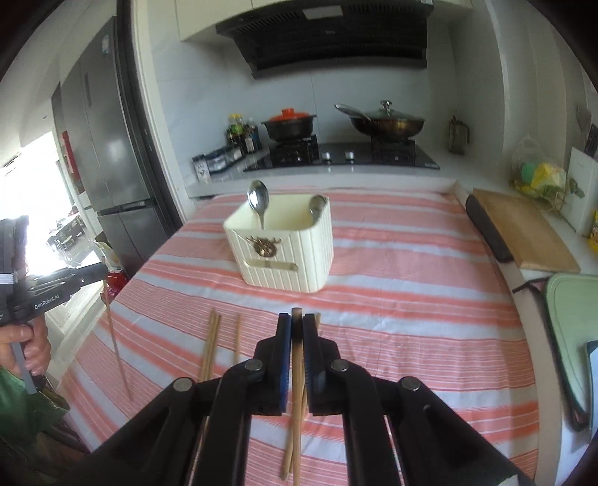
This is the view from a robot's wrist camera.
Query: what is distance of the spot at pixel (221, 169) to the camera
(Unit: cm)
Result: 93.4
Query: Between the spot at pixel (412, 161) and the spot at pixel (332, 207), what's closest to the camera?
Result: spot at pixel (332, 207)
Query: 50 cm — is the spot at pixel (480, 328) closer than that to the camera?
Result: yes
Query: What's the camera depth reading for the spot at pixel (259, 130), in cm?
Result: 116.7
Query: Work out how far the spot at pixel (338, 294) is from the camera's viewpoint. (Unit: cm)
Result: 36.9
